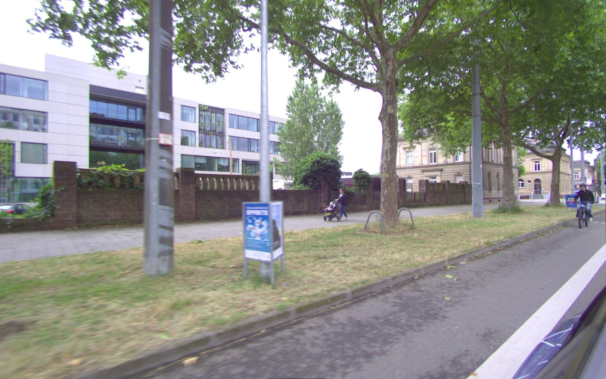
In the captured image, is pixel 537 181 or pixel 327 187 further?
pixel 537 181

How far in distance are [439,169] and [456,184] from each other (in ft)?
31.5

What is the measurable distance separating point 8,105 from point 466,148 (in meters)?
56.1

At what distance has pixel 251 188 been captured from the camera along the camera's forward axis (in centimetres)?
1755

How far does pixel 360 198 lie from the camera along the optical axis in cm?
2369

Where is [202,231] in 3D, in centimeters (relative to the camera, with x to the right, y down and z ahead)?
(-344, 157, 1116)

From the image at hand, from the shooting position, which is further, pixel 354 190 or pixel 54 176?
pixel 354 190

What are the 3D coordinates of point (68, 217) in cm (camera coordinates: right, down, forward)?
(-877, 117, 1195)

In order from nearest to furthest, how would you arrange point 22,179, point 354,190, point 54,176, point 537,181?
point 54,176 < point 354,190 < point 22,179 < point 537,181

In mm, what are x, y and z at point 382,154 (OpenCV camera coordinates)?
(2929, -1057, 11057)

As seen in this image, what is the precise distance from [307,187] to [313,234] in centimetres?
1052

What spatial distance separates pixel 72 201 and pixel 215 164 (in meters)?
42.0

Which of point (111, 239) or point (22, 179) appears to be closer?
point (111, 239)

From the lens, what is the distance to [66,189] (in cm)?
1192

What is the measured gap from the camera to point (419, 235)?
30.8 ft

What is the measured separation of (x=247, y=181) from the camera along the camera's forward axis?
17.5 meters

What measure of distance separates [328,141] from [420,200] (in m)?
12.2

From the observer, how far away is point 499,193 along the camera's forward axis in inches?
1703

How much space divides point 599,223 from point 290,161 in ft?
88.5

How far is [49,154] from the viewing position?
38.5 m

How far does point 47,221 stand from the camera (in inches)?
453

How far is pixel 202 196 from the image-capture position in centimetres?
1552

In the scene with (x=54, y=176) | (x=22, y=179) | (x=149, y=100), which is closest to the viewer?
(x=149, y=100)
